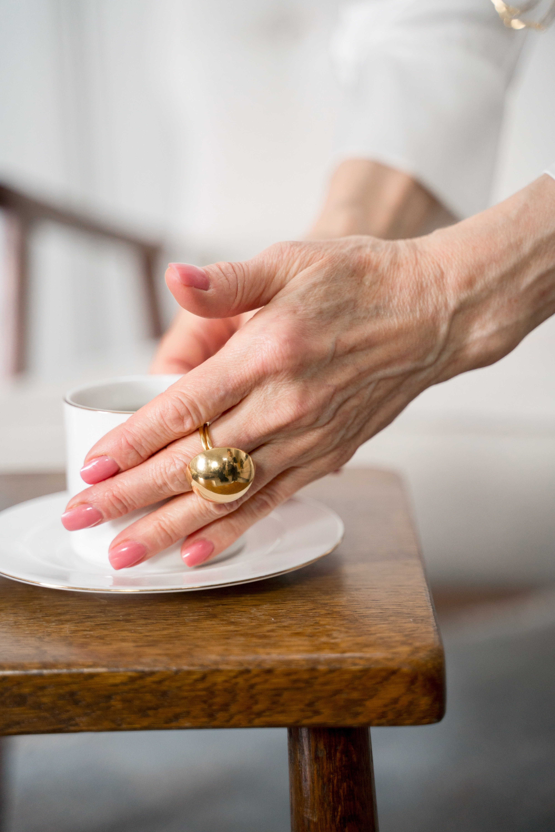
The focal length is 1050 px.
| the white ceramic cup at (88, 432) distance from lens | 435 millimetres |
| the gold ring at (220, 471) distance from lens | 409 millimetres |
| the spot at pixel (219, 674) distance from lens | 368 millimetres |
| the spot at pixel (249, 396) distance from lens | 432 millimetres |
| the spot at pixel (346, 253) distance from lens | 442 millimetres |
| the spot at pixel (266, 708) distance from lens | 370 millimetres |
